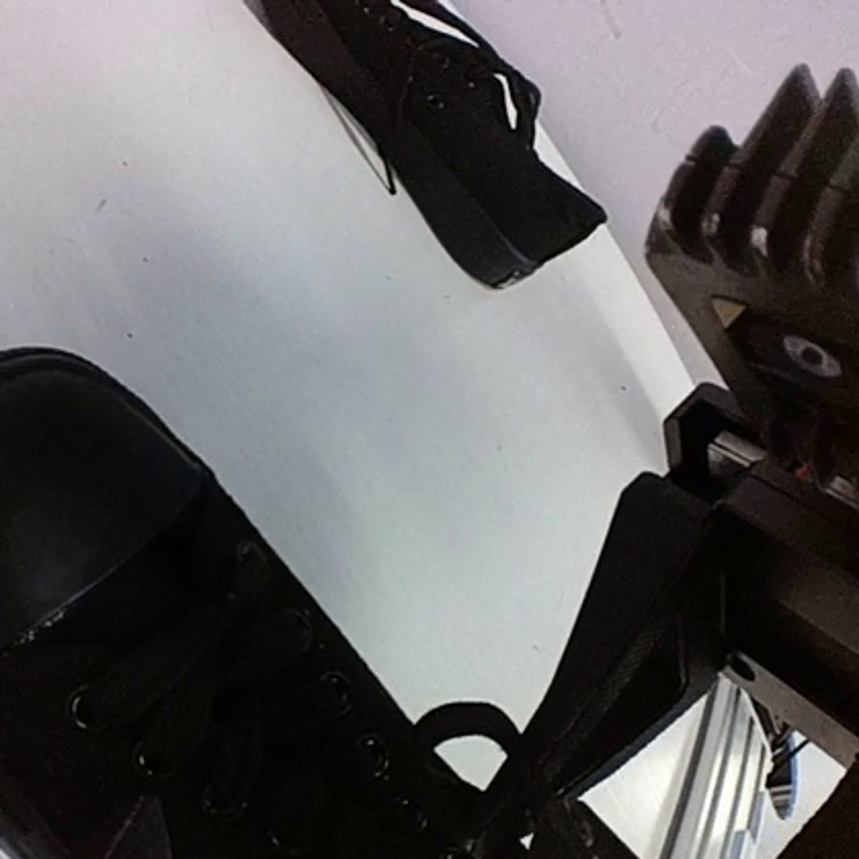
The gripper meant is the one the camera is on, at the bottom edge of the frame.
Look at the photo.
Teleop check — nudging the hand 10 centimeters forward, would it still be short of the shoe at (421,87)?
yes
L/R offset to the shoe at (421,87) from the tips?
2.8 centimeters to the right
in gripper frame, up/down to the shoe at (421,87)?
12.9 centimeters up
